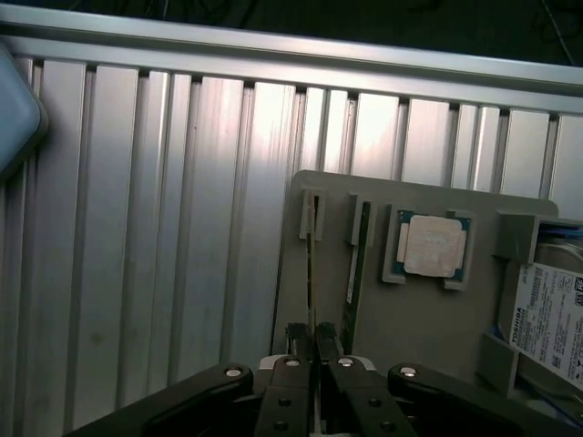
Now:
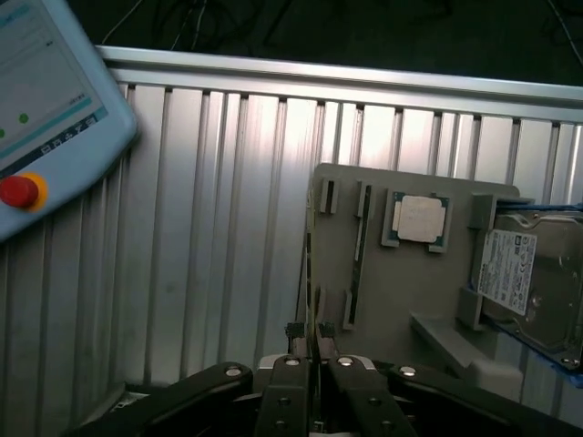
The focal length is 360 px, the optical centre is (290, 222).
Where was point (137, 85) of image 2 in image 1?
[45, 60]
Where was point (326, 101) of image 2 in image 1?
[308, 87]
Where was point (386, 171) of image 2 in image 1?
[389, 182]
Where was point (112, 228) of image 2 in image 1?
[14, 258]
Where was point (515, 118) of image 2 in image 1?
[552, 114]
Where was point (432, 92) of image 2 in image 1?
[447, 77]
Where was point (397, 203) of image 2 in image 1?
[403, 225]
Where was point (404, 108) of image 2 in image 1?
[411, 98]
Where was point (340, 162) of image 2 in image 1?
[326, 168]
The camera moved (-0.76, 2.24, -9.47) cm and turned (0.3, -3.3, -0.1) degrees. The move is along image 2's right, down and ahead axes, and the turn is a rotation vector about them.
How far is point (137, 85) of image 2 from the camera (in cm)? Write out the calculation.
Same point in image 1: (45, 60)
Lens distortion: small
With the camera's turn undone = (45, 60) rotated by (-0.3, 3.3, 0.1) degrees = (75, 68)
Disparity in x = 75 - 137 = -62 px
Pixels from centre = 75 - 290 = -215 px
Depth = (focal length * move right - pixels from centre * move ahead) / disparity = (360 * (-0.76) - (-215) * (-9.47)) / (-62) = (-273.6 - 2036.05) / (-62) = -2309.65 / (-62) = 37.3 cm
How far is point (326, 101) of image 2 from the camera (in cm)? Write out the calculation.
Same point in image 1: (308, 87)
Lens distortion: small
With the camera's turn undone = (308, 87) rotated by (-0.3, 3.3, 0.1) degrees = (329, 89)
Disparity in y = 89 - 101 = -12 px
Pixels from centre = 89 - 222 = -133 px
Depth = (focal length * move down - pixels from centre * move ahead) / disparity = (360 * 2.24 - (-133) * (-9.47)) / (-12) = (806.4 - 1259.51) / (-12) = -453.11 / (-12) = 37.8 cm
